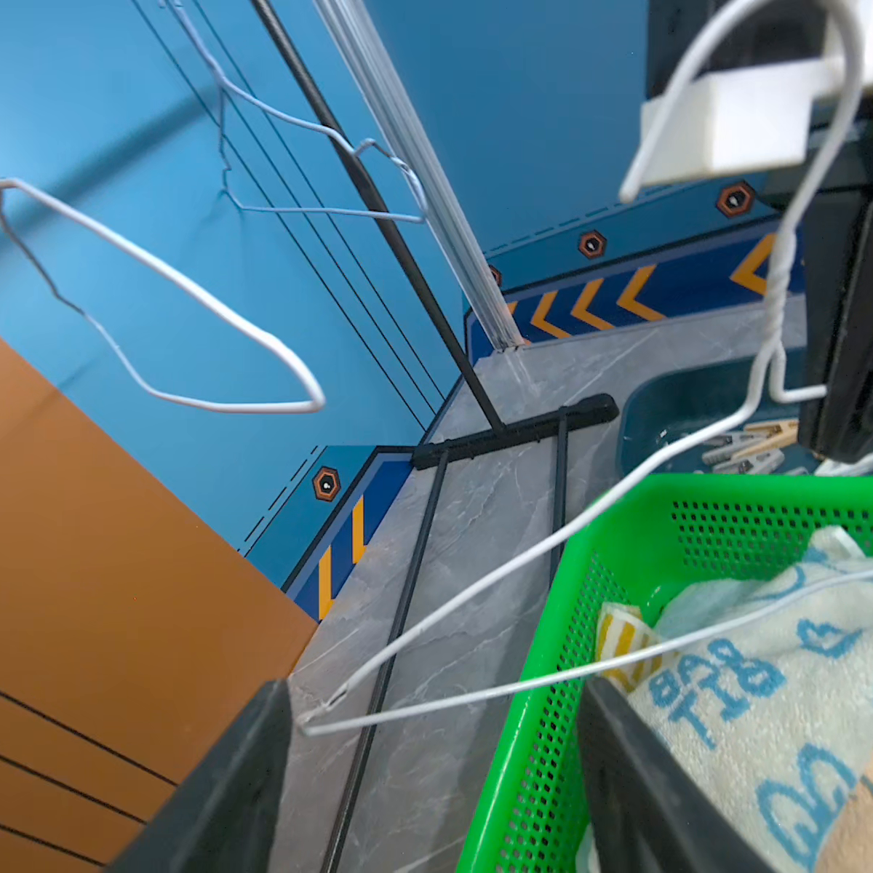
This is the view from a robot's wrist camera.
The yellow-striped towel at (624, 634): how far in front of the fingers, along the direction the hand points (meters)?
~0.196 m
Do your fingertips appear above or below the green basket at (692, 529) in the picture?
below
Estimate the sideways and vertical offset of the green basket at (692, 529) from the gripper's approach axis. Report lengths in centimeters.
right by 21.3 cm; down by 16.7 cm
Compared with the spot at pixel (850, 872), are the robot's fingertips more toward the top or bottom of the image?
top
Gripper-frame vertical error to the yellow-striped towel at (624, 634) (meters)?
down by 0.203 m
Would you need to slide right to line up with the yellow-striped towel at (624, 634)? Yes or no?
yes
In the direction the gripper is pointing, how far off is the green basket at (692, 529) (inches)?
~10.5 in
